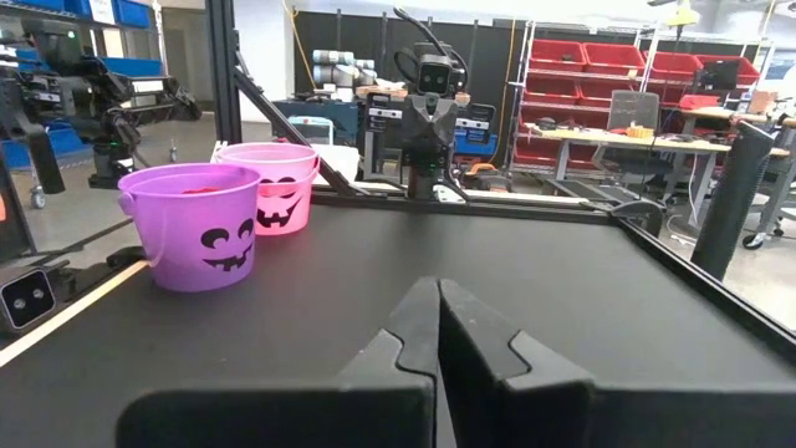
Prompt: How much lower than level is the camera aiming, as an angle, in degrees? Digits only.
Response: 21

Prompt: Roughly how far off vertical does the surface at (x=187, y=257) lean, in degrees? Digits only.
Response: 6

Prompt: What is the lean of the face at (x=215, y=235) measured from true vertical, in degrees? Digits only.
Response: 6

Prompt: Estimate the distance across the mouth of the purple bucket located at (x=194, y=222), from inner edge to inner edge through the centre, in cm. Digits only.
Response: 13.6

